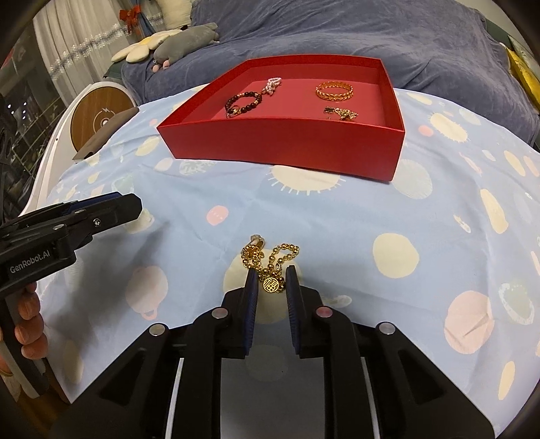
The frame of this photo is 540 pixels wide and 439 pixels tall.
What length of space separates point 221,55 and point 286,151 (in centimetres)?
87.9

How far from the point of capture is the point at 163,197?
0.19 m

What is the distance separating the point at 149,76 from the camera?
2.790 feet

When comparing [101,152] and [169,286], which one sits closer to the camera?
[169,286]

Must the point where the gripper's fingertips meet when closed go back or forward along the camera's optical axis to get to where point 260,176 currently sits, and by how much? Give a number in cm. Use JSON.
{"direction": "forward", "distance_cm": 5.0}

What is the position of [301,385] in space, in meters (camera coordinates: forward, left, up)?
(0.086, -0.017, -0.091)

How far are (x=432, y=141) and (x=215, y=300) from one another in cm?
26.3

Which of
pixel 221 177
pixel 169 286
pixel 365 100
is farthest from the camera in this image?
pixel 365 100

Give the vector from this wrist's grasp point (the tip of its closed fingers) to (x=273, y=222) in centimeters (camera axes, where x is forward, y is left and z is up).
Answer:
(2.2, -0.1, 3.4)

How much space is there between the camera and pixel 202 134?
0.18 m

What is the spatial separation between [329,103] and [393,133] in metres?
0.16

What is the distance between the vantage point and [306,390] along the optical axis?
8.4 centimetres

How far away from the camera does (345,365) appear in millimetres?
49

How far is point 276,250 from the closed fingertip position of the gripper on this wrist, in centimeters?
1.8

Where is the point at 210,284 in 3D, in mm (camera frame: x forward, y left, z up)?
(132, 40, -44)

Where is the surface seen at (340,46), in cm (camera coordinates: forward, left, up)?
(52.2, -25.1, 62.1)

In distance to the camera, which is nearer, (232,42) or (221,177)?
(221,177)

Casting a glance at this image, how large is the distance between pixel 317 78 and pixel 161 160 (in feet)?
0.93

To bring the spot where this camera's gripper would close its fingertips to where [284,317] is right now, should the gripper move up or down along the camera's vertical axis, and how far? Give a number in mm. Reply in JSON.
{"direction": "down", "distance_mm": 21}

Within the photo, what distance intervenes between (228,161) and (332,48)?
2.296ft

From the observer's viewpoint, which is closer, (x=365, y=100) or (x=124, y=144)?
(x=365, y=100)

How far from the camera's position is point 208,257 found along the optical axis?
144 mm

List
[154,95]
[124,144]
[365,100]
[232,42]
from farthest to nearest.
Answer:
[154,95]
[232,42]
[124,144]
[365,100]

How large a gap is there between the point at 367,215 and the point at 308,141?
2.79 inches

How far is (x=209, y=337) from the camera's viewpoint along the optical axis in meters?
0.06

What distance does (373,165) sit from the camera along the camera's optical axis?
143mm

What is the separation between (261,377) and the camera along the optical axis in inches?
3.65
